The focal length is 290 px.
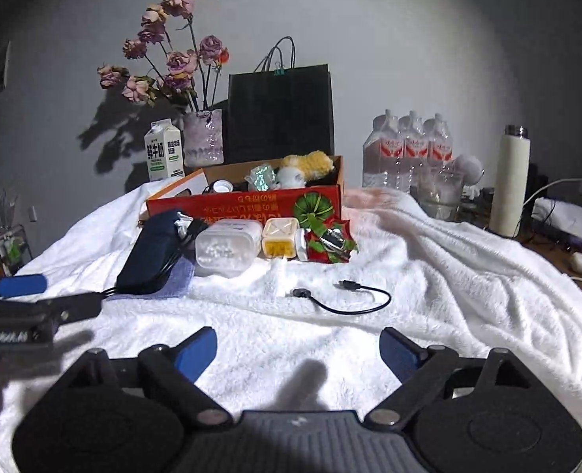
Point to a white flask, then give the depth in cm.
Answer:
[510,182], 40.3 cm

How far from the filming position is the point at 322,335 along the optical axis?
8.59 inches

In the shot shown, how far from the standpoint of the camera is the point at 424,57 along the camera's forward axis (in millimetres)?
582

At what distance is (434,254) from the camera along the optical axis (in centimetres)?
29.2

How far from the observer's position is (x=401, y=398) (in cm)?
5.9

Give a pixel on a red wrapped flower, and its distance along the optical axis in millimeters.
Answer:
[331, 245], 329 millimeters

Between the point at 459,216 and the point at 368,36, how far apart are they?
49.2 centimetres

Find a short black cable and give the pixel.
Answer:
(351, 284)

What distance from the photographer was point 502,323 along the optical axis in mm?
186

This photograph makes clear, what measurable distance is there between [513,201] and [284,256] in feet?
1.362

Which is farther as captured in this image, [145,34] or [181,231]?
[145,34]

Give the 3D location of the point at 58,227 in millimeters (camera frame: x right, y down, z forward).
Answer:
(-1145, -74, 1114)

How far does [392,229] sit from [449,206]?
0.127m

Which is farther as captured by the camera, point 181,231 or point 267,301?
point 181,231

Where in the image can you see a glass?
(441, 194)

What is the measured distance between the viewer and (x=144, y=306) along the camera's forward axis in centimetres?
24.8

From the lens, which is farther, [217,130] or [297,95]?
[217,130]

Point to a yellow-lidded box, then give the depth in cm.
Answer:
[279, 237], 33.4 cm

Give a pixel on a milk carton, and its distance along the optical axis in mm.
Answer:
(163, 154), 662 mm

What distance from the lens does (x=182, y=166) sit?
2.388ft

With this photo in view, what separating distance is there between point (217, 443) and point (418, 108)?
76.7cm

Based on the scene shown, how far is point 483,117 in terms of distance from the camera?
1.942 feet

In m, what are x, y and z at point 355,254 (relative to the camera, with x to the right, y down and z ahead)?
(0.078, 0.022, 0.353)
